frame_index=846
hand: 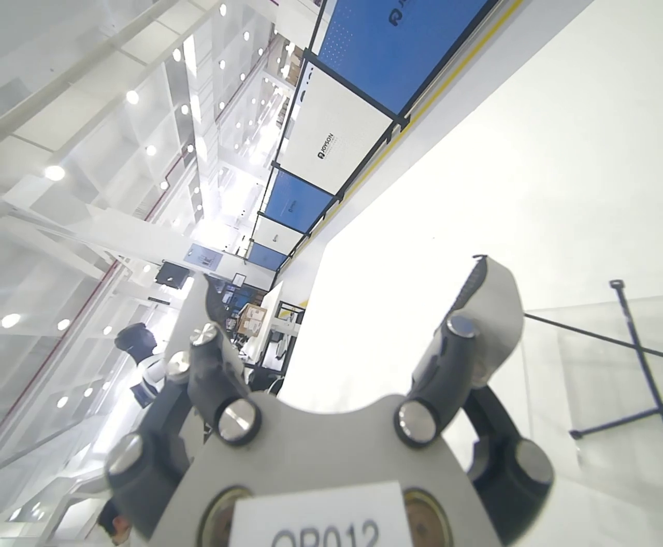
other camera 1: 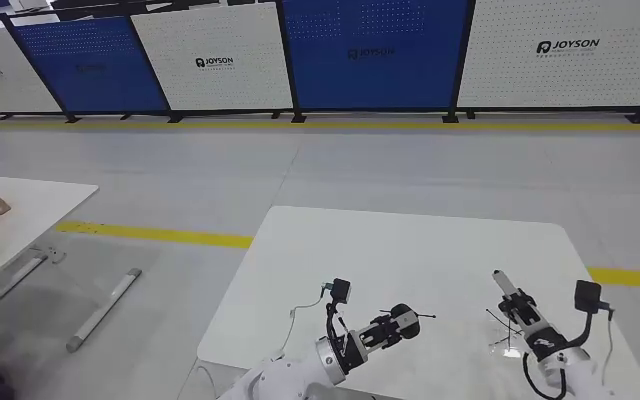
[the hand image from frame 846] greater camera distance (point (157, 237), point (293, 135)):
point (157, 237)
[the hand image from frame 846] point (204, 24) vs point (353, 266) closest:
point (353, 266)
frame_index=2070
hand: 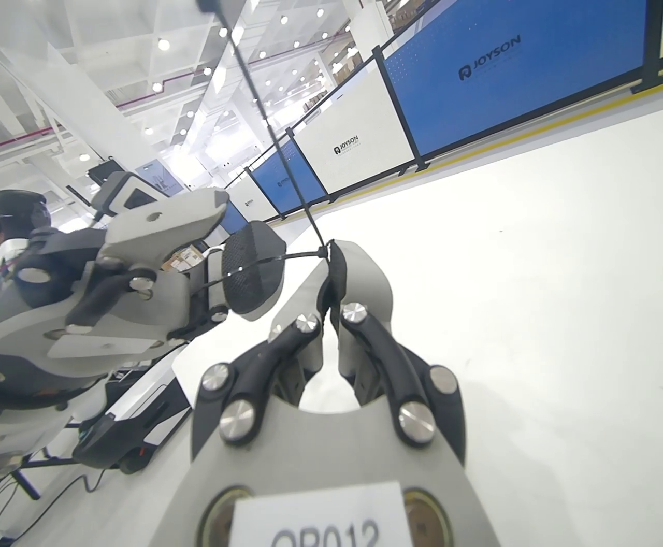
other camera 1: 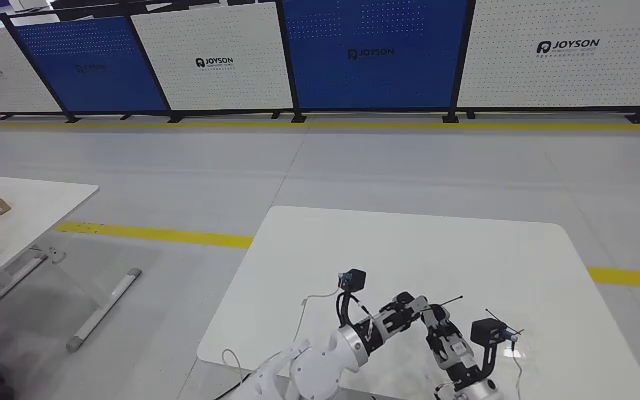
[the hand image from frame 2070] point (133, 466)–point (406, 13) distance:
10.60 meters
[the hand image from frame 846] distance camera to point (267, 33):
6.63 meters
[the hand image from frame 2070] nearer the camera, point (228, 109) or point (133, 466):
point (133, 466)
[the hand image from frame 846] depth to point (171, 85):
5.81 meters
